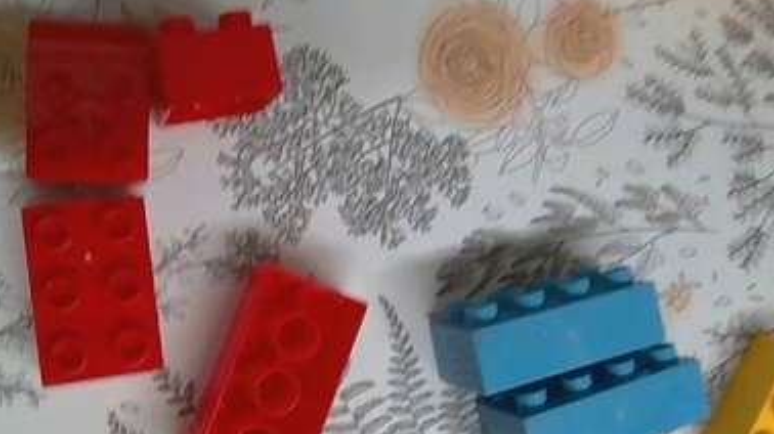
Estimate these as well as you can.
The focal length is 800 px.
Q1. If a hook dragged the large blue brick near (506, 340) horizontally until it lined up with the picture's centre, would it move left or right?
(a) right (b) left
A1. (b)

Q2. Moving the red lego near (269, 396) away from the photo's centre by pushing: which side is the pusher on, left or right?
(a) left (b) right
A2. (b)

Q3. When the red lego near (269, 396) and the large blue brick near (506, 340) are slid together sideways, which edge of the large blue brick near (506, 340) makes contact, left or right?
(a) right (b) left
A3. (b)

